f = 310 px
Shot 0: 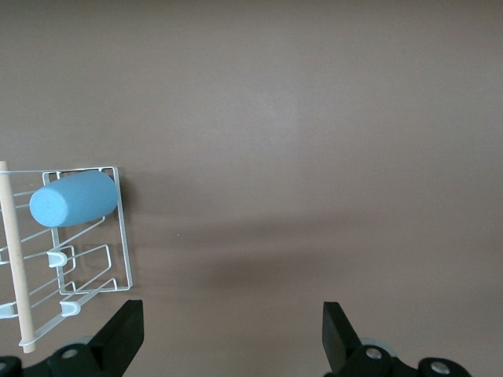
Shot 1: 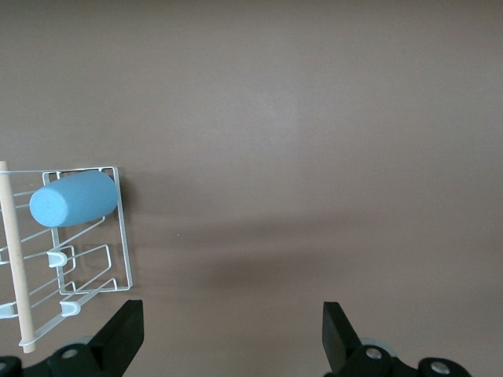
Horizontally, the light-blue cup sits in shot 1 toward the left.
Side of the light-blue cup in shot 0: left.
